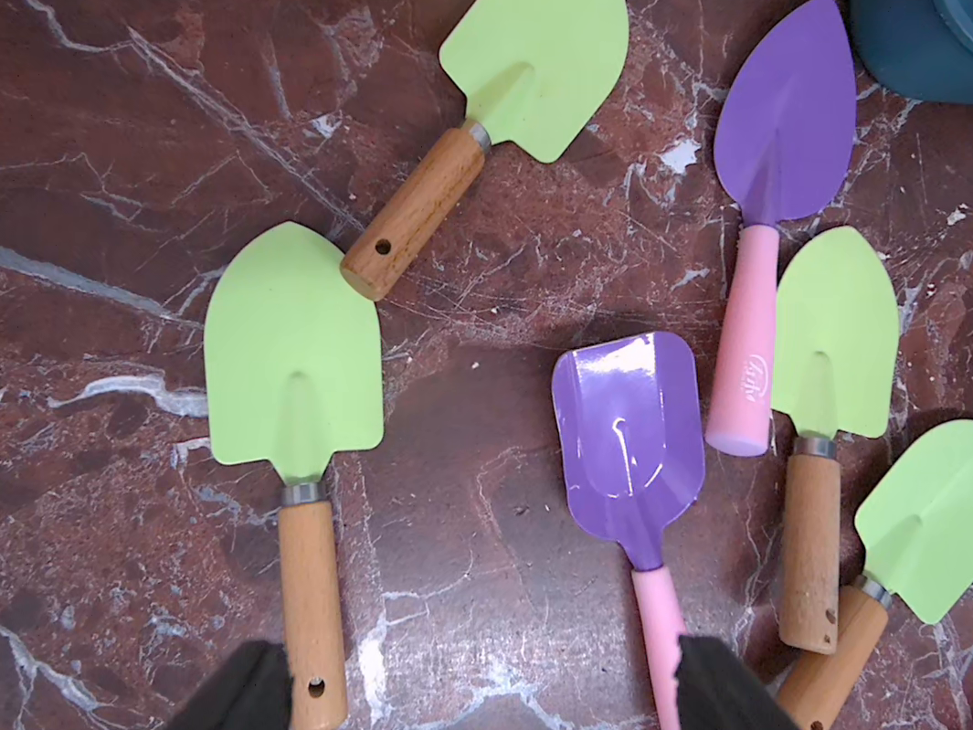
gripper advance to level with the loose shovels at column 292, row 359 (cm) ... 17.3
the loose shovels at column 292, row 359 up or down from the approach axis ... down
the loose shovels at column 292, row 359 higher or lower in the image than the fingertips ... higher
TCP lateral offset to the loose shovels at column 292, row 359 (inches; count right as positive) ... -3.2
